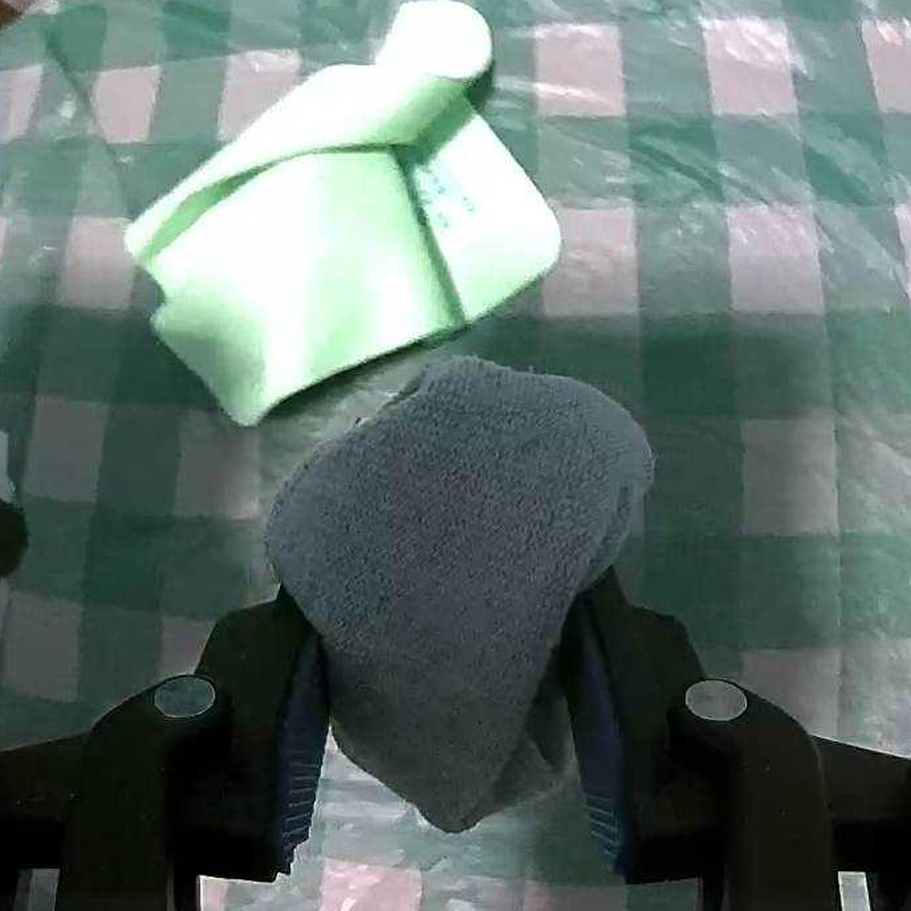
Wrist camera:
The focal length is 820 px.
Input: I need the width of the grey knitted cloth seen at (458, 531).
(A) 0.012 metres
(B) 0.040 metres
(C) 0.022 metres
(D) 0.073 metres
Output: B
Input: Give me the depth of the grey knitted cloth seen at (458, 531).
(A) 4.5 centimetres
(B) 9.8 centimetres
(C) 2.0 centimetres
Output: B
